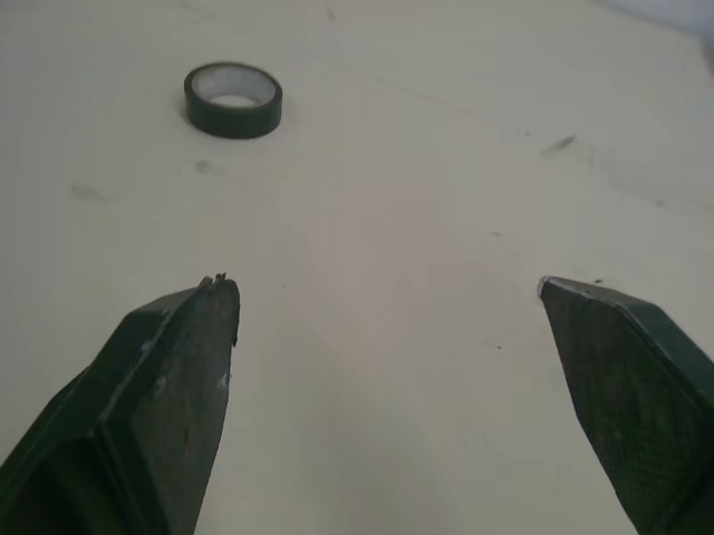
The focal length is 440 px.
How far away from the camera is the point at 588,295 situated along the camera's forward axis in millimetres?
81

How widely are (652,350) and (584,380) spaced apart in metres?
0.021

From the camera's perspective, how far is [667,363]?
0.061 metres

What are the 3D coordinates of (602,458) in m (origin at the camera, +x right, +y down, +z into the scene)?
(0.044, 0.034, 0.076)

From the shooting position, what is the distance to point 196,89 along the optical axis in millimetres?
260

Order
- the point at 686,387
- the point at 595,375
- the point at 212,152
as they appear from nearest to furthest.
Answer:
the point at 686,387, the point at 595,375, the point at 212,152

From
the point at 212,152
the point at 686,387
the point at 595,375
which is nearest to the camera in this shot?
the point at 686,387

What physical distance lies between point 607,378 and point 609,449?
0.041 ft

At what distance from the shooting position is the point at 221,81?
27.6cm

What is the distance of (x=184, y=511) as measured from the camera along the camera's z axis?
6.5 centimetres

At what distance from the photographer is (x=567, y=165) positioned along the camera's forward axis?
0.310 meters

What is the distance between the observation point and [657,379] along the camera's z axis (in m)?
0.062

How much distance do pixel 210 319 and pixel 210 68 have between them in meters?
0.236

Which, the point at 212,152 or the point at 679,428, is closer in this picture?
the point at 679,428

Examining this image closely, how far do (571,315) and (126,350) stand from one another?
80mm

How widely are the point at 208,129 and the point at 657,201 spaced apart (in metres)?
0.304

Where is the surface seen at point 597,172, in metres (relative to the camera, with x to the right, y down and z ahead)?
(0.174, -0.070, 0.312)

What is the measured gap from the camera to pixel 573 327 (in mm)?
86

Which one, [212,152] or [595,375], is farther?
[212,152]

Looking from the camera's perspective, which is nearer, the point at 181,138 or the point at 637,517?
the point at 637,517

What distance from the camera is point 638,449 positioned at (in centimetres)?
6.7

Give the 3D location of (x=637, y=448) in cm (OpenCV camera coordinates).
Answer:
(4.4, 2.8, 6.7)

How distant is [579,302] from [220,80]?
26.3cm
